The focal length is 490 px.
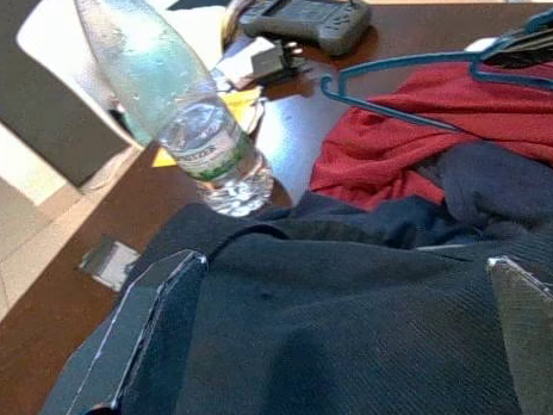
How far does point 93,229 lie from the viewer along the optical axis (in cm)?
61.7

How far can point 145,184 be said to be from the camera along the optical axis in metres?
0.639

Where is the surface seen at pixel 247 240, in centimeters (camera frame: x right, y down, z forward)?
(-1.3, 1.5, 23.0)

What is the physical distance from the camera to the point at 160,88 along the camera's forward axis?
0.393m

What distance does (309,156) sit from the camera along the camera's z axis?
0.536 meters

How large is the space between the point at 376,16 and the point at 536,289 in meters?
0.634

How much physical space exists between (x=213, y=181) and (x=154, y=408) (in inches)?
15.21

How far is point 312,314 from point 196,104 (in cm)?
27.9

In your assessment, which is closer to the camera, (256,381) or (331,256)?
(256,381)

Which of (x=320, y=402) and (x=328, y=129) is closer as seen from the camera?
(x=320, y=402)

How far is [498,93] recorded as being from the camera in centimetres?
38.6

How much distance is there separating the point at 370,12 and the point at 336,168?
0.280 metres

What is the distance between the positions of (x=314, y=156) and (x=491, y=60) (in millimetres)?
214

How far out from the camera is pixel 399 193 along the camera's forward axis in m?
0.405

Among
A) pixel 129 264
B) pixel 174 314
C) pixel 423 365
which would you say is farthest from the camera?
pixel 129 264

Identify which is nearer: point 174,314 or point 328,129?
point 174,314

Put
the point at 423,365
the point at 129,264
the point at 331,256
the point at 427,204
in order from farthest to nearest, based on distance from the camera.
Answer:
the point at 129,264 → the point at 427,204 → the point at 331,256 → the point at 423,365

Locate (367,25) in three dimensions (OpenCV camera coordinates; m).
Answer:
(0.120, -0.240, 0.633)

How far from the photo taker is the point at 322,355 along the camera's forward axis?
0.527ft

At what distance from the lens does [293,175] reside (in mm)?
530

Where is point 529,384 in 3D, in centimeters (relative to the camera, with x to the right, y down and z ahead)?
(4.7, 3.3, 8.8)

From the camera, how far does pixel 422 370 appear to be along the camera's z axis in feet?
0.453

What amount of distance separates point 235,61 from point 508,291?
0.665 meters
